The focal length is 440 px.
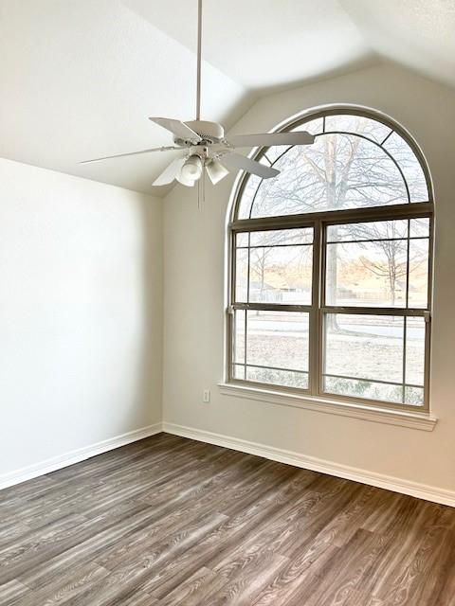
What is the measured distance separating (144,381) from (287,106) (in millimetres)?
2933

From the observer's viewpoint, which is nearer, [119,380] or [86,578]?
[86,578]

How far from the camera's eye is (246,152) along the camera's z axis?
13.3 feet

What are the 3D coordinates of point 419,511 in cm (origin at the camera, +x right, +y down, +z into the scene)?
(132, 143, 303)

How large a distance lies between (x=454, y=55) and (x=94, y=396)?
11.9ft

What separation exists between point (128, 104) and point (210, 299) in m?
1.86

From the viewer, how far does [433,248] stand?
3191 mm

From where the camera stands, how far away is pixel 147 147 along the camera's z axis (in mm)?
3885

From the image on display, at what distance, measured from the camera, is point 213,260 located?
4.29 metres

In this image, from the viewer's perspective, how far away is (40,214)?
3.52 metres

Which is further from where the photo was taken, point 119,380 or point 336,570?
point 119,380

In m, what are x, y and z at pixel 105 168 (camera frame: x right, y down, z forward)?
(-1.06, -1.18, 3.86)

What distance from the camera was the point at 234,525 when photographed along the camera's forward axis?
284cm

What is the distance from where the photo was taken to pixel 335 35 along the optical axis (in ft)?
9.65

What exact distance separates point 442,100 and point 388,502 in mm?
2883

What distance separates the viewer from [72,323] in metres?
3.81

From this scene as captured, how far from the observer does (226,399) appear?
425cm

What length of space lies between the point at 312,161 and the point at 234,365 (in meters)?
2.01

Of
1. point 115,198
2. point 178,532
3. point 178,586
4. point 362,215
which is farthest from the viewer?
point 115,198

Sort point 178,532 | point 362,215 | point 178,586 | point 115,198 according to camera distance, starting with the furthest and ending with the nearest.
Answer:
1. point 115,198
2. point 362,215
3. point 178,532
4. point 178,586

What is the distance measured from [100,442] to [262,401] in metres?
1.53

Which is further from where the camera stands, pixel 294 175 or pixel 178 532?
pixel 294 175

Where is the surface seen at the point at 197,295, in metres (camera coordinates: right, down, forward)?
(-0.30, -0.07, 4.41)
